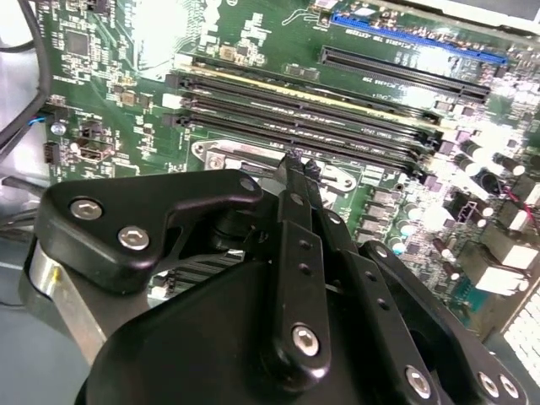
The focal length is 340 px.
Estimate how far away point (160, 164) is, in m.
0.211
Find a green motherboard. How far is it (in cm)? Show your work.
Pixel: (396, 97)
Opposite edges: (41, 25), (513, 184)
Size in the image = √((513 - 41)² + (184 - 25)²) = 498 px
Actual size ≈ 28.7 cm
Depth = focal length × actual size / size in the image = 340 × 28.7 / 498 = 19.6 cm
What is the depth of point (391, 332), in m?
0.074
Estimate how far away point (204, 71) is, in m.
0.171
